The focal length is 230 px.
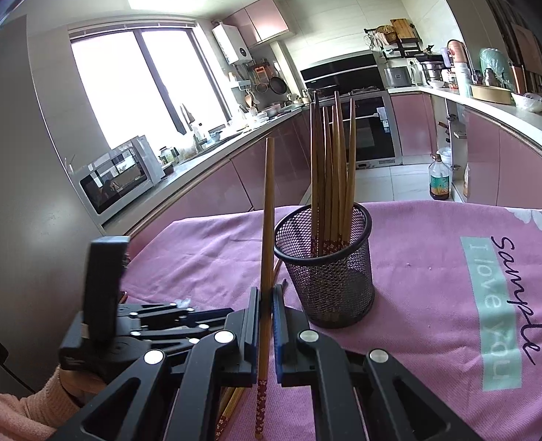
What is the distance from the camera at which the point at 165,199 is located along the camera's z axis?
0.779 m

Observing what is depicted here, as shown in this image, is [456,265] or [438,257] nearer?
[456,265]

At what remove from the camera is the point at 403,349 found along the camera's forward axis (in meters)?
0.145

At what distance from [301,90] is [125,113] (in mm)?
1964

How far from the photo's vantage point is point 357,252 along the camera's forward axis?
15.7cm

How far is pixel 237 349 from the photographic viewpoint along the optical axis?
0.235 feet

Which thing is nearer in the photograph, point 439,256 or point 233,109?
point 439,256

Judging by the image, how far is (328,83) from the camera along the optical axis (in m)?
2.116

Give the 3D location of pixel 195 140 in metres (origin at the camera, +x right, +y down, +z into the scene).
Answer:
(-0.541, -0.587, 1.498)

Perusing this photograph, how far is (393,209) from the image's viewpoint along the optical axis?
29.5 centimetres

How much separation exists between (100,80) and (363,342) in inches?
71.96

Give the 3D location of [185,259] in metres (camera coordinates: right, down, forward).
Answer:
(-0.166, 0.074, 0.412)

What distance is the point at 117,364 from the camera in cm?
9.6

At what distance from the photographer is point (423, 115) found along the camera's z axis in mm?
1568

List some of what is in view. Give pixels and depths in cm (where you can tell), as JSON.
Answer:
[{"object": "teal text strip", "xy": [491, 315]}, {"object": "floor", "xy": [408, 182], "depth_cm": 165.5}]

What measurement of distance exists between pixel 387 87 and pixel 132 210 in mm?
2350

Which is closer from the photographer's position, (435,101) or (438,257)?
(438,257)

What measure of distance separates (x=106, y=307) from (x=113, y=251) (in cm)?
3.9
